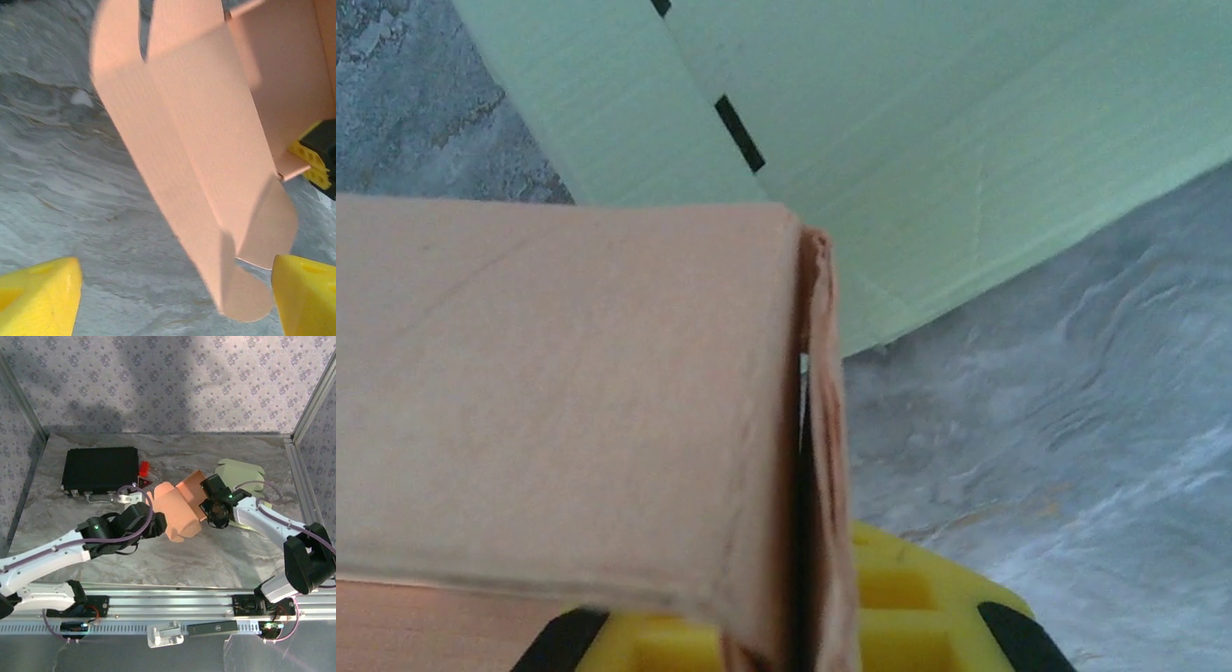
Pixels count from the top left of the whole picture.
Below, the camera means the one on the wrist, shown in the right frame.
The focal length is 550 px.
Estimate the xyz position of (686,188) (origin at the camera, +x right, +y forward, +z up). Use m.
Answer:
(-0.025, 0.137, 0.037)

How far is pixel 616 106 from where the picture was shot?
0.450 ft

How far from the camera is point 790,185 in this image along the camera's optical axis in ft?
0.434

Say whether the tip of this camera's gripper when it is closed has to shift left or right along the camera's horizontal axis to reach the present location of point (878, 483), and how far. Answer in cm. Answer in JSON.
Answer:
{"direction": "right", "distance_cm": 2.7}

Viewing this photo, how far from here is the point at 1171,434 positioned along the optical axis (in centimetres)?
13.4

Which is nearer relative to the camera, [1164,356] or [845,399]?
[1164,356]

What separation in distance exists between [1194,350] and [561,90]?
0.167 meters

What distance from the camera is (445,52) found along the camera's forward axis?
0.620ft

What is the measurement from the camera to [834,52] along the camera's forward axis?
12.1 centimetres

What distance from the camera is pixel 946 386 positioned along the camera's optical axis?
15.2 cm

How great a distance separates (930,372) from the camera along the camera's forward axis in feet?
0.502

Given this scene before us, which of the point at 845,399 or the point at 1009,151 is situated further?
the point at 845,399

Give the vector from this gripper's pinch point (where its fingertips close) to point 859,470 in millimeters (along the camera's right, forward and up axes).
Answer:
(22, 76, -6)

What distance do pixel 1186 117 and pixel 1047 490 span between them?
0.314ft

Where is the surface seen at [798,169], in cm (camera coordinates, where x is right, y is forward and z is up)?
(0.3, 13.1, 4.0)

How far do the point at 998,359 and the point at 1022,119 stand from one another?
61 millimetres

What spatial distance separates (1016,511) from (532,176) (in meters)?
0.189

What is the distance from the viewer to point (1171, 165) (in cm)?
11.0

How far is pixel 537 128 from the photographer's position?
5.53 inches

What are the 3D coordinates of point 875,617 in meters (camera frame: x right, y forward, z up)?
(0.010, 0.061, -0.031)

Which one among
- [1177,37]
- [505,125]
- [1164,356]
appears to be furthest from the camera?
[505,125]

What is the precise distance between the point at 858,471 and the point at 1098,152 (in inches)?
4.24

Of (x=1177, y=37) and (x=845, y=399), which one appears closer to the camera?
(x=1177, y=37)

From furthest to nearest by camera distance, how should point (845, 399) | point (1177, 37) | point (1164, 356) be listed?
point (845, 399) > point (1164, 356) > point (1177, 37)

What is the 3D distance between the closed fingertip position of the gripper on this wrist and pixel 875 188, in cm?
8.0

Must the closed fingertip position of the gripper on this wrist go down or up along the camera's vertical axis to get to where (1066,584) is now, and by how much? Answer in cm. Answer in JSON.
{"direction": "down", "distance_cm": 3.5}

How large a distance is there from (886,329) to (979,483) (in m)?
0.054
